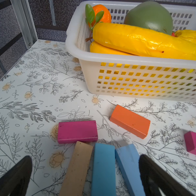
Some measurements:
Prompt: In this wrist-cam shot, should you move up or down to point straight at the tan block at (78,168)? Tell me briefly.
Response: Down, in the camera frame.

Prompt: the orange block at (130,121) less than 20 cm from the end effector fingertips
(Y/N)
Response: Y.

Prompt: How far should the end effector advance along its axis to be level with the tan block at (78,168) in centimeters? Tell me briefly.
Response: Around 2.4 cm forward.

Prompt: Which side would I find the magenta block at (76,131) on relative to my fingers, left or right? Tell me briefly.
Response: Hmm, left.

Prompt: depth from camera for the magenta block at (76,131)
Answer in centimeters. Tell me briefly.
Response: 16.7 cm.

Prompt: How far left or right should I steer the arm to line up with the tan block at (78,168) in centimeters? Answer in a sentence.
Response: It comes to 0.7 cm left.

